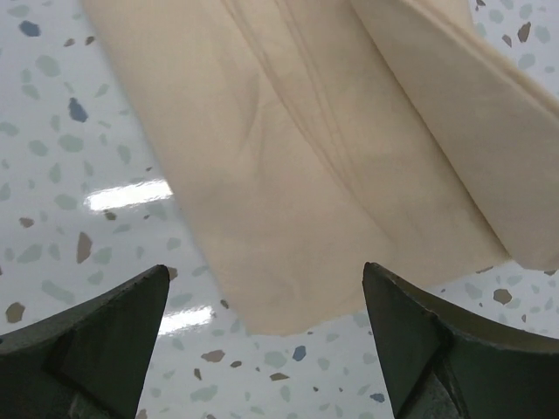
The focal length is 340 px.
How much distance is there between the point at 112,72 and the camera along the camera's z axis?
285 mm

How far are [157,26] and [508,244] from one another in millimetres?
355

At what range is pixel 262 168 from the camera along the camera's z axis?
0.27 metres

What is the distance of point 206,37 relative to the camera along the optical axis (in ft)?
0.87

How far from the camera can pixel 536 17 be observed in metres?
0.33

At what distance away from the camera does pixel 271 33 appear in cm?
29.6

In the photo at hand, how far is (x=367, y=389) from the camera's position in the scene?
0.33m

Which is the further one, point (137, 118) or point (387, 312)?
point (137, 118)

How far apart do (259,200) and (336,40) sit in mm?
164

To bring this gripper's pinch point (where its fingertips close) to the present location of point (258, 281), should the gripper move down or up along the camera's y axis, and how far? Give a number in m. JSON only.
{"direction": "down", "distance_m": 0.033}

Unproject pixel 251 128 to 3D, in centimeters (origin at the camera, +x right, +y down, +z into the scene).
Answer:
(-2.6, -6.4, 26.1)

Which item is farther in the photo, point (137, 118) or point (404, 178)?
point (404, 178)

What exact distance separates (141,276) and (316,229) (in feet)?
0.58

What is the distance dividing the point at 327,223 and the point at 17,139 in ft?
0.88

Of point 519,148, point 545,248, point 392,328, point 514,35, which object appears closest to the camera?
point 392,328

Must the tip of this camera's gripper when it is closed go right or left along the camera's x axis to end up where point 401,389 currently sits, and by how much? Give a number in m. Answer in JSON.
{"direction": "right", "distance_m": 0.044}

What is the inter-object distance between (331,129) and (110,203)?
203 mm

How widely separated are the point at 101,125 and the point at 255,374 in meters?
0.26

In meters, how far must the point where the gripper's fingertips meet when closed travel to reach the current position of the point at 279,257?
0.13

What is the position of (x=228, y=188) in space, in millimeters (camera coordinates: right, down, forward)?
(-44, -19, 262)

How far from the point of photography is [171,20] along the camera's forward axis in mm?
268

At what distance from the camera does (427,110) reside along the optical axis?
0.28 meters

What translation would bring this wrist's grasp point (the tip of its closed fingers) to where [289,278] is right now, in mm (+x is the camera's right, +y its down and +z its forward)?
(12, 31, 135)

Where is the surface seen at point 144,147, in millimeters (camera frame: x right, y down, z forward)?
(-121, -56, 293)

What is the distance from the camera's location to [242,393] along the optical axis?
0.32 meters

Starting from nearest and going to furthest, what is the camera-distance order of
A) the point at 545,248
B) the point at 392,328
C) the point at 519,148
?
1. the point at 392,328
2. the point at 519,148
3. the point at 545,248

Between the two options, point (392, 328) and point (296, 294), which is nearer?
point (392, 328)
